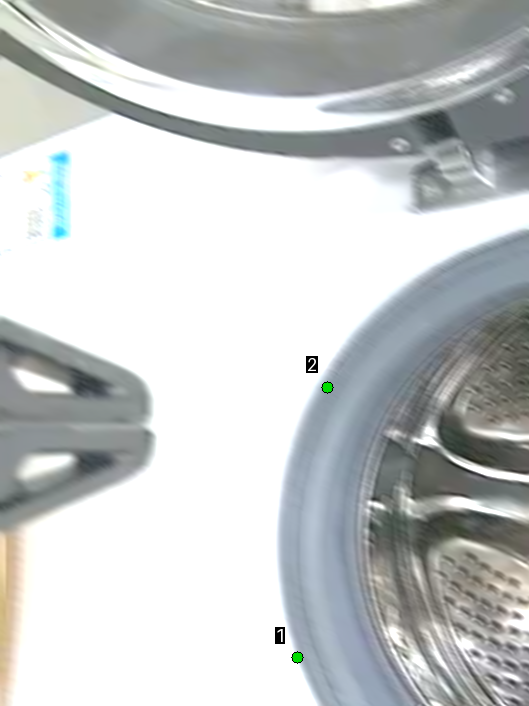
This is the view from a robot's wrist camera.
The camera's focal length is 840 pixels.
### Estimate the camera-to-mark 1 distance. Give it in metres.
approx. 0.496 meters

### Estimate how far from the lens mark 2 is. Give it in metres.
approx. 0.514 meters

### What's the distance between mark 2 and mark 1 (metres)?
approx. 0.163 meters

